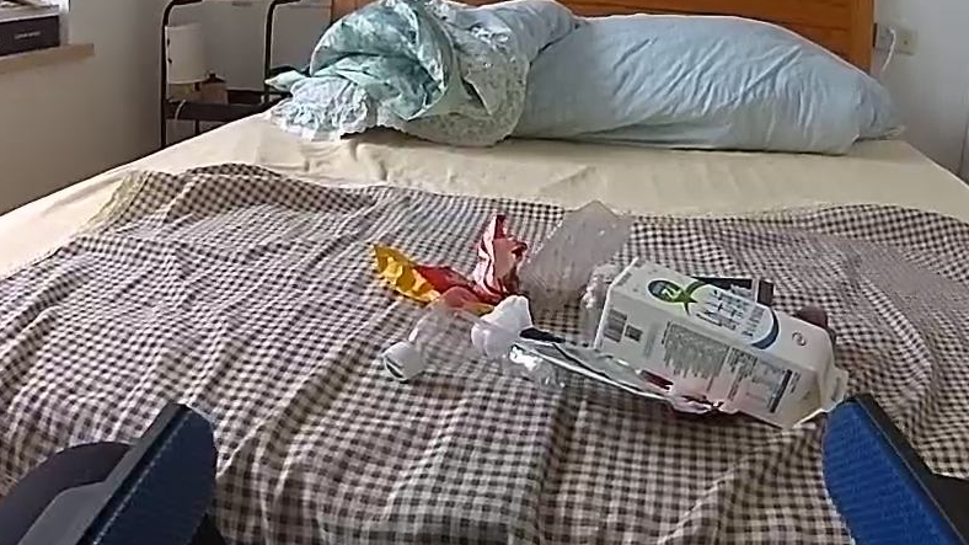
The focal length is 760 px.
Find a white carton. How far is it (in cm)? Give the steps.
Position in the image: (700, 338)
Edge pixels: (703, 396), (745, 296)
Size in the image = sqrt((745 - 703)^2 + (396 - 296)^2) = 108 px
Physical size: about 9.8 cm
Depth = focal length * physical size / size in the image = 760 * 9.8 / 108 = 69.0 cm
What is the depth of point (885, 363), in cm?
73.2
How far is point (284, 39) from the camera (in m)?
2.22
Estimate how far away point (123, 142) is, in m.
2.16
